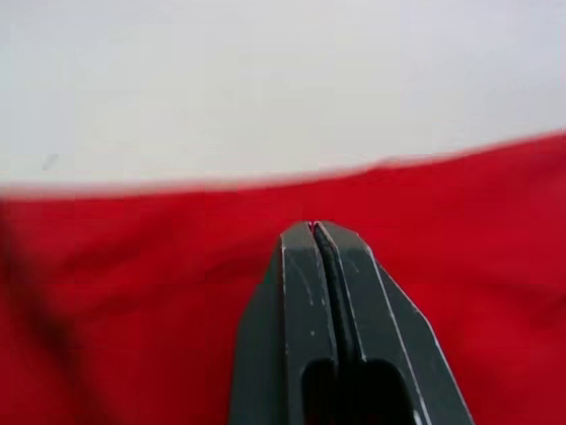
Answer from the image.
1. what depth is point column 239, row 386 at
5.5 cm, roughly.
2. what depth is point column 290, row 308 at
6.2 cm, roughly.
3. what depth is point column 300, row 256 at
7.2 cm, roughly.
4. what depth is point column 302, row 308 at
6.3 cm, roughly.
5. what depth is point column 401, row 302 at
6.6 cm, roughly.
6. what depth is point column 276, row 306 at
6.5 cm, roughly.
